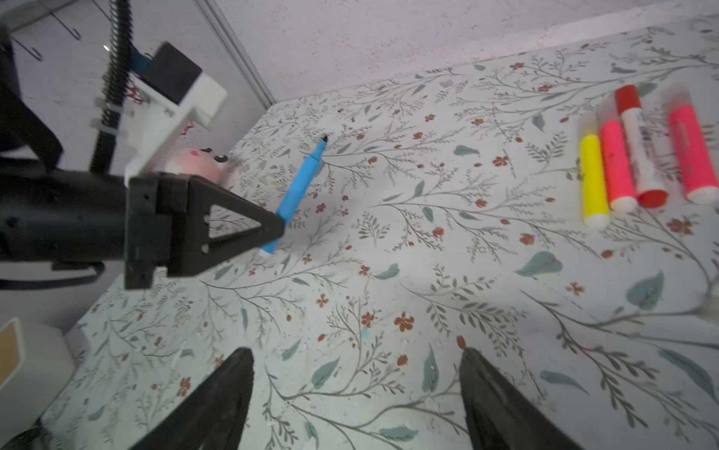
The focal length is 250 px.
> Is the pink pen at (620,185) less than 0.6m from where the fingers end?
Yes.
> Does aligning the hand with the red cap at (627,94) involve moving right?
Yes.
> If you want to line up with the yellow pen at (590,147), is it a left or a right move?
right
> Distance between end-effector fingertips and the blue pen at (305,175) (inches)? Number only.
6.7
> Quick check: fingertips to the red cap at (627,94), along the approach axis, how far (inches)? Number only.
8.4
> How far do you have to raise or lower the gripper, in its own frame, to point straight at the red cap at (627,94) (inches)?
3.1 up
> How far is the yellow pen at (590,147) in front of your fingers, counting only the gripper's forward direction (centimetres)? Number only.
17.8
